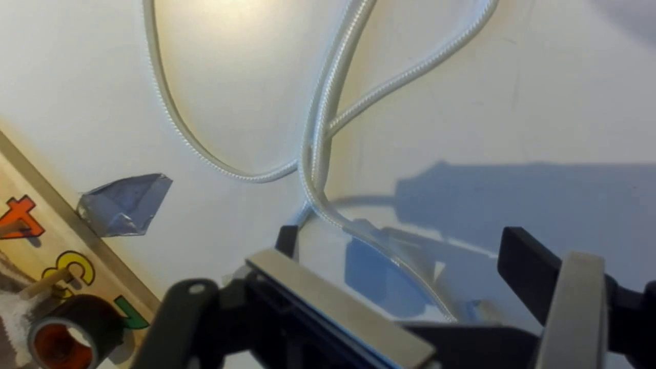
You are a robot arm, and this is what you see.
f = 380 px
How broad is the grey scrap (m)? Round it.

0.04 m

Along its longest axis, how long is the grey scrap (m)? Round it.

0.06 m

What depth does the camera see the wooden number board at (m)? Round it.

0.24 m

